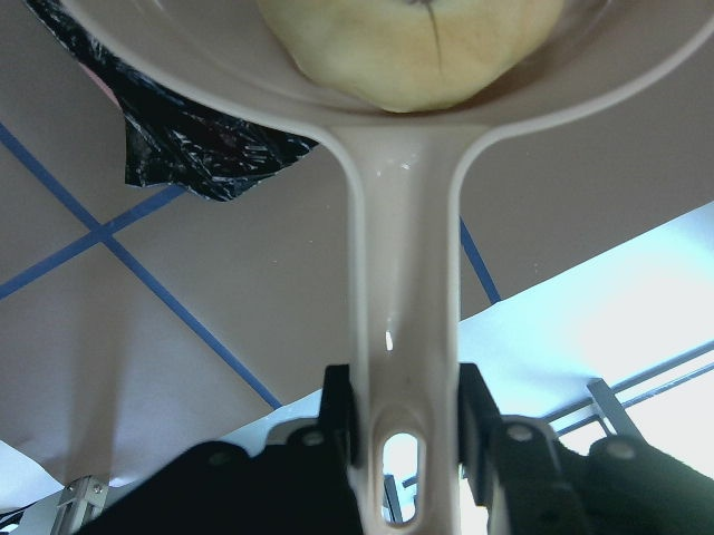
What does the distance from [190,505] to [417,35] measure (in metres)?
0.142

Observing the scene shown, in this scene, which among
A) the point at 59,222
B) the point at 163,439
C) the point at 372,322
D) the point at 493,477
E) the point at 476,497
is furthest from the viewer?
the point at 163,439

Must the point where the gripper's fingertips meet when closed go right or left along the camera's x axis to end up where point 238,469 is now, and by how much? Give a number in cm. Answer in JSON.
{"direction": "left", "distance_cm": 3.6}

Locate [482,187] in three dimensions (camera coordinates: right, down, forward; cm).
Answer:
(9.2, -6.2, 41.3)

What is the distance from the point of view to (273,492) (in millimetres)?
89

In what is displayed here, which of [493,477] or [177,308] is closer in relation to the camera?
[493,477]

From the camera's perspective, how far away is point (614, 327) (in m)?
1.621

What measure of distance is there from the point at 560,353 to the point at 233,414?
1.374 metres

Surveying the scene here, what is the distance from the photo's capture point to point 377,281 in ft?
0.488

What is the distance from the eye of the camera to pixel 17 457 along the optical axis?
1.915ft

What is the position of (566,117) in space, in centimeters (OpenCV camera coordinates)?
(5.8, -4.3, 15.2)

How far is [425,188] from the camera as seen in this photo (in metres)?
0.149

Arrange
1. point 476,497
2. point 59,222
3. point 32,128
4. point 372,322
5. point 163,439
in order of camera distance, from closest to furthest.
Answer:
point 476,497 → point 372,322 → point 32,128 → point 59,222 → point 163,439

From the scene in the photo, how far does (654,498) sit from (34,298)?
44.8cm

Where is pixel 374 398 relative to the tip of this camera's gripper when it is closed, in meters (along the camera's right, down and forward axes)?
(-0.009, -0.001, -0.011)

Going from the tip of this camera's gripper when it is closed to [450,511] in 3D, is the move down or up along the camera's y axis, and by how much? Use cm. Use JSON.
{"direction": "down", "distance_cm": 3.0}

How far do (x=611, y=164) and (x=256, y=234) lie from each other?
0.288 m

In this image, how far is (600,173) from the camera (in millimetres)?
420

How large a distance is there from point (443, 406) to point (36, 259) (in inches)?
14.52

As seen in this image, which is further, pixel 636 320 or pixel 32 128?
pixel 636 320

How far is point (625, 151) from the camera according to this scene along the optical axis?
1.351 feet

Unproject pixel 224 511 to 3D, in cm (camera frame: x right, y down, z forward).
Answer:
(-2.6, 4.4, 9.4)

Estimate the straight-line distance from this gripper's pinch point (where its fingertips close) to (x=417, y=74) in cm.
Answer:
10.1

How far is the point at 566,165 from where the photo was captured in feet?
1.350

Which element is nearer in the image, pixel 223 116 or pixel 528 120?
pixel 528 120

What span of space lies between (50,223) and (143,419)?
21.8 centimetres

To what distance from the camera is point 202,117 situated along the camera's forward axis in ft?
0.832
